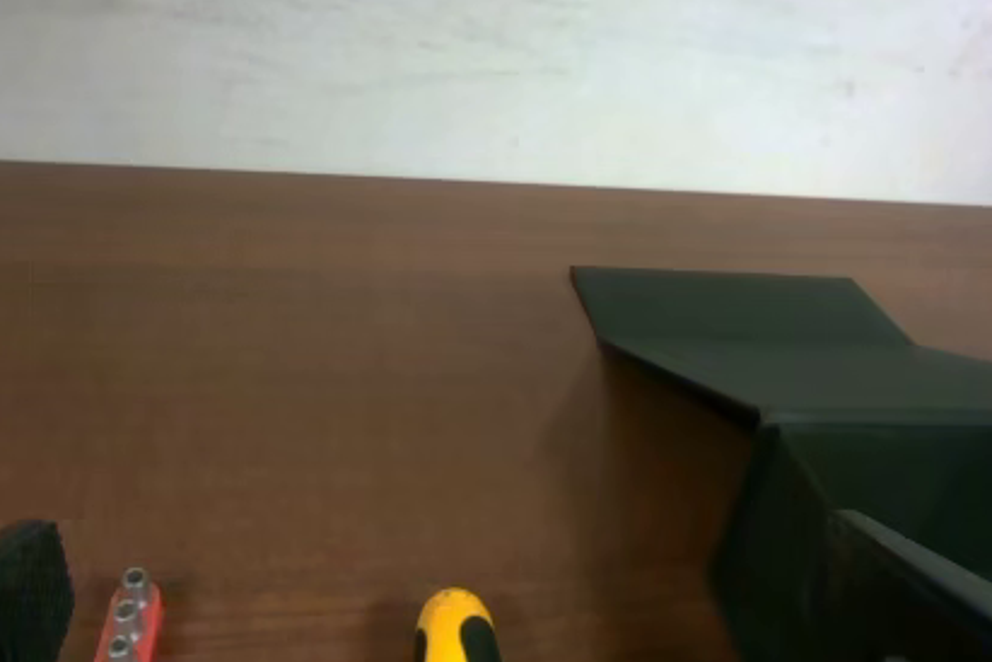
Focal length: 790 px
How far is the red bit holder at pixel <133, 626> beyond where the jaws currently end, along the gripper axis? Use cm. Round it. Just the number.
11
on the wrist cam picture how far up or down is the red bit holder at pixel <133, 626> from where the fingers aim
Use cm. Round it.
down by 14
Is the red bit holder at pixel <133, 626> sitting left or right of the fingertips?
left
